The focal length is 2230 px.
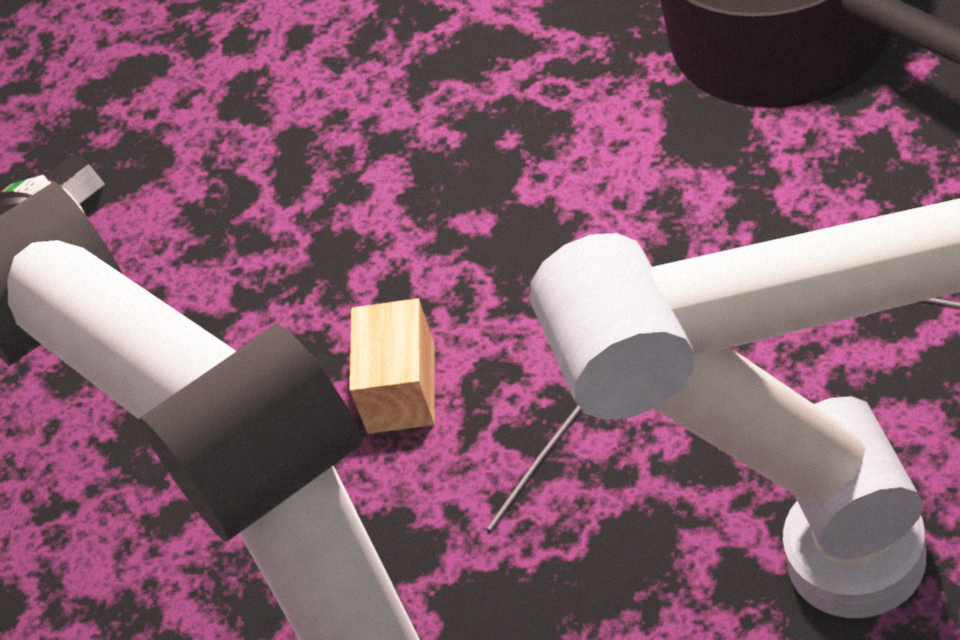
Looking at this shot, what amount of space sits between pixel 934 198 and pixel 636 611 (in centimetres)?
37.1

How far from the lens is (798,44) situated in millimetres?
1548

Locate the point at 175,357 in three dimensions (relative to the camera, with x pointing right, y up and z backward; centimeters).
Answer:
(-13.3, -1.6, -97.1)

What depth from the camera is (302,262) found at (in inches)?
62.86

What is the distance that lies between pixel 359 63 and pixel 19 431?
0.39 metres

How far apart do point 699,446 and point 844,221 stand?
0.20 meters

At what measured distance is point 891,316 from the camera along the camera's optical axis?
4.811 ft

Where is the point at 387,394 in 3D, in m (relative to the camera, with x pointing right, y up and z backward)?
(-0.061, -0.049, -1.457)

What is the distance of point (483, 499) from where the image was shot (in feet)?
4.72

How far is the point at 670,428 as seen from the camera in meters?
1.45

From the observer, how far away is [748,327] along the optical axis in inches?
44.43

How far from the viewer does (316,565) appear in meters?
0.98

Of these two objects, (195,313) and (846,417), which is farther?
(195,313)

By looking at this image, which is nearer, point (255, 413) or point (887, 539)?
point (255, 413)

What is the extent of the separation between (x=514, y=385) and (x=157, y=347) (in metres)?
0.54

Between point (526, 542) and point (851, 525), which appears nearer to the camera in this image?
point (851, 525)

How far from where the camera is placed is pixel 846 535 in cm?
126.7
